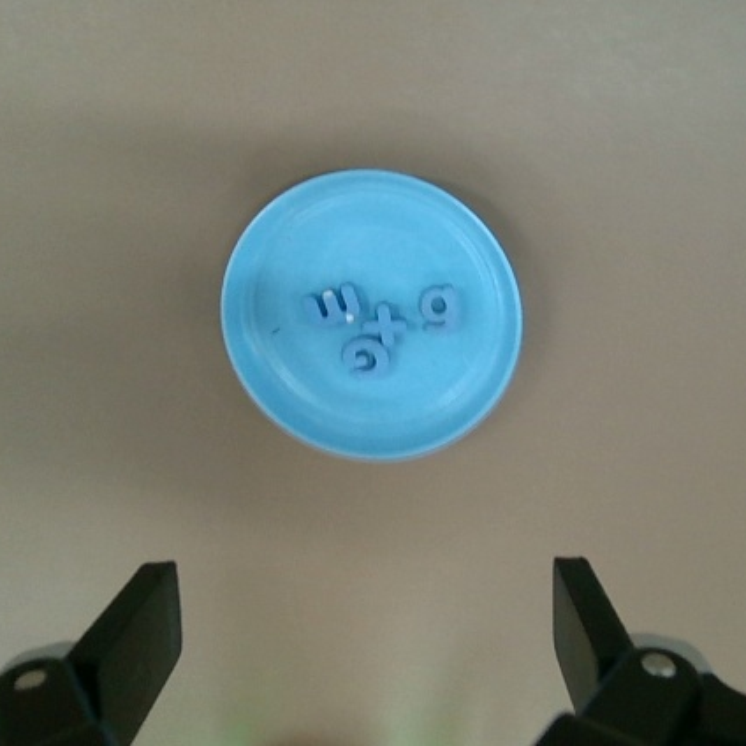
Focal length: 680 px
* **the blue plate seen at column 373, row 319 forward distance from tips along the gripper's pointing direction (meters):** 0.307
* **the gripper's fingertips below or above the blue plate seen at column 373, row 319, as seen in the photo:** below
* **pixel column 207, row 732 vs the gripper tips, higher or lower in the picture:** lower
